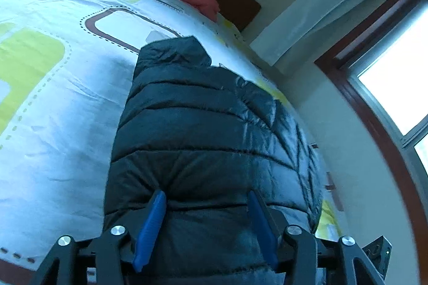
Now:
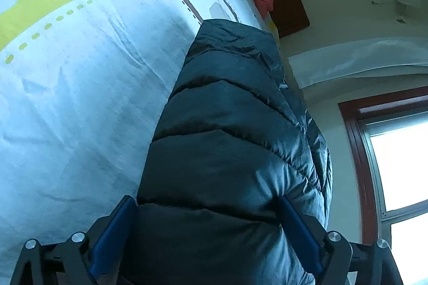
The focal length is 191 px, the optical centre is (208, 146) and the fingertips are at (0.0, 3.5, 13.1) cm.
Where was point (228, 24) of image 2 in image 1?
[157, 44]
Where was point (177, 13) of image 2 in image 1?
[115, 55]
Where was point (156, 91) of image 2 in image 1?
[113, 110]
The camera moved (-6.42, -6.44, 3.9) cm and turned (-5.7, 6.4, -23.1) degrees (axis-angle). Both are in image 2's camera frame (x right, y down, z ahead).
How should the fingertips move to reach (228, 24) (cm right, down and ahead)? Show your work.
In image 1: (157, 44)
Lens distortion: too large to triangulate
Depth by eye: about 20.5 cm
Right of the camera: about 2.6 cm
Down from the camera: about -15.5 cm
Offset = (right, down, depth) - fingertips = (2.6, -15.5, 20.5) - (0.0, 3.5, 13.1) = (2.6, -19.0, 7.4) cm
Between the fingers? no
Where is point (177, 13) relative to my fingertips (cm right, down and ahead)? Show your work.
In image 1: (115, 55)
Lens distortion: too large to triangulate
Depth by eye: about 18.5 cm
Right of the camera: about -3.7 cm
Down from the camera: about -16.0 cm
Offset = (right, down, depth) - fingertips = (-3.7, -16.0, 18.5) - (0.0, 3.5, 13.1) = (-3.7, -19.5, 5.4) cm
Between the fingers? no
